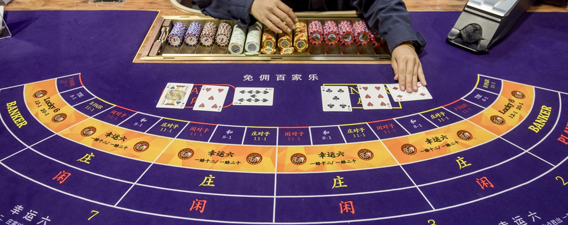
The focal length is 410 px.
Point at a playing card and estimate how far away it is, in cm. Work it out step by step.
Location: (407, 95)
Edges: (388, 90), (431, 95)
Size in pixels = sqrt((431 - 388)^2 + (95 - 90)^2) = 43 px
Actual size: about 8.7 cm
Distance from the camera = focal length * actual size / size in pixels = 410 * 8.7 / 43 = 83.0 cm
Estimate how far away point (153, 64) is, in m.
0.92
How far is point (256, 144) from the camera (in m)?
0.71
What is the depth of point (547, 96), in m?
0.82
